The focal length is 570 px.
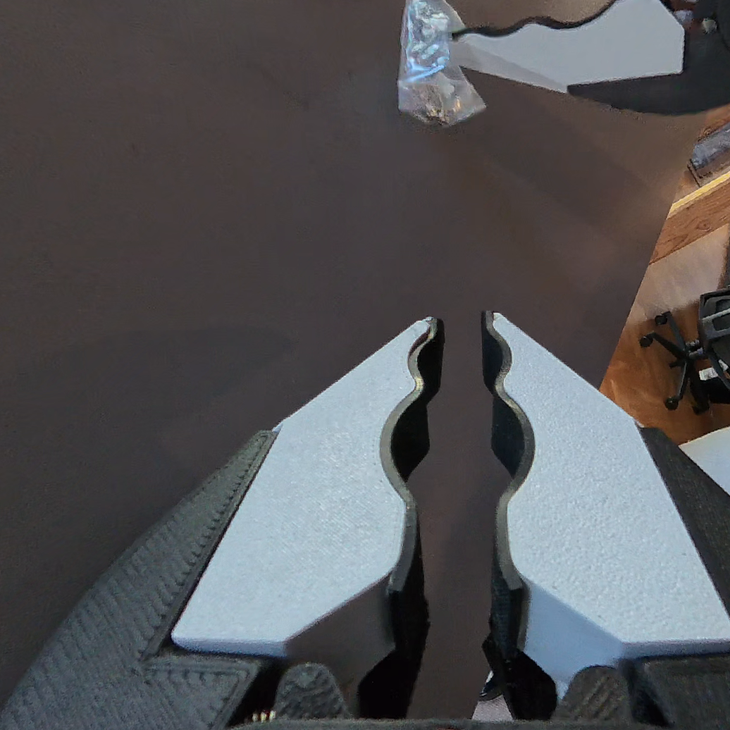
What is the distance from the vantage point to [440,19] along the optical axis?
0.219 m

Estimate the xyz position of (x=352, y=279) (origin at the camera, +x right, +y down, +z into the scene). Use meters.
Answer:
(-0.001, -0.026, 0.178)

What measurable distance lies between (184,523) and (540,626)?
50mm

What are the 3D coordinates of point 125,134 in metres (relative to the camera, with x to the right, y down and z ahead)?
(-0.055, -0.055, 0.150)

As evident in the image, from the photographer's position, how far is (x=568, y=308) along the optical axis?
0.256m

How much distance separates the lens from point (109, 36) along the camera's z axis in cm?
15.8

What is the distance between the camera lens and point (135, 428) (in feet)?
0.410

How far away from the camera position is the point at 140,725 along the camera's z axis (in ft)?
0.203

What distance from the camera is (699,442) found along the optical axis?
286 mm

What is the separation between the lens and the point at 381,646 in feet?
0.242

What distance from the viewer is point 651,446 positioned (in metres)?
0.084

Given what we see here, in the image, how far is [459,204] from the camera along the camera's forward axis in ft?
0.753

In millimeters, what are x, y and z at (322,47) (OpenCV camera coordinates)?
(-12, -114, 212)
